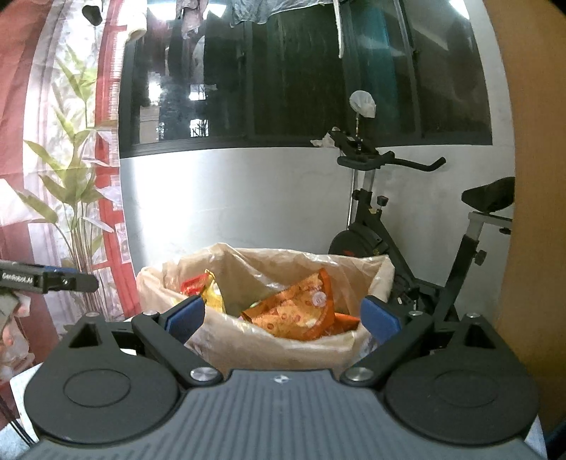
Query: Which is the closer of the two, pixel [198, 120] or pixel [489, 354]?
Result: pixel [489, 354]
Query: What's the camera depth reading for pixel [456, 184] in feet? Just the number.
Result: 3.2
Query: Pixel [402, 73] is how far from the camera in feet? Just the number.
Result: 4.2
Query: At what distance from the camera does pixel [339, 177] appear in feet? Just the number.
Result: 5.2
Query: Distance of pixel [379, 361] from the lens in feet? Just the number.
Result: 0.2
Query: Work out how far pixel [339, 177] is from pixel [379, 361]. (Unit: feet) Just the number.
Result: 5.3
Query: What is the depth value of pixel [215, 59] in feet? Just the number.
Result: 4.2
